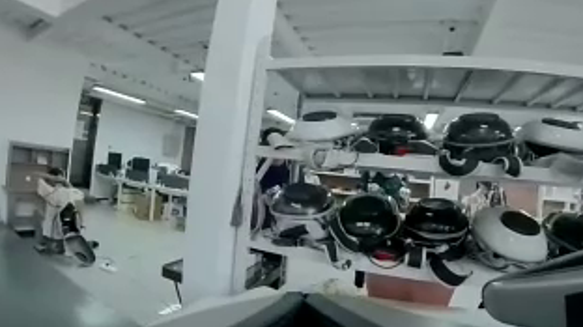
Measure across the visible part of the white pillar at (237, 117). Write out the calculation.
Physical span ≈ 29.6 cm
Edge pixels: (198, 113), (259, 120)
Apparent span = √((259 - 198)² + (120 - 113)²) = 61 px
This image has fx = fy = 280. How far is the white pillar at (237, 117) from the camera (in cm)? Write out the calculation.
Depth = focal length · physical span / apparent span = 280 · 29.6 / 61 = 135.9 cm
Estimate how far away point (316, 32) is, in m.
2.946
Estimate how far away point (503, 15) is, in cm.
175.6
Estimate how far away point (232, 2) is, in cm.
130.2
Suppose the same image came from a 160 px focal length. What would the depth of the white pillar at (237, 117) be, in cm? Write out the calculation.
Depth = focal length · physical span / apparent span = 160 · 29.6 / 61 = 77.6 cm
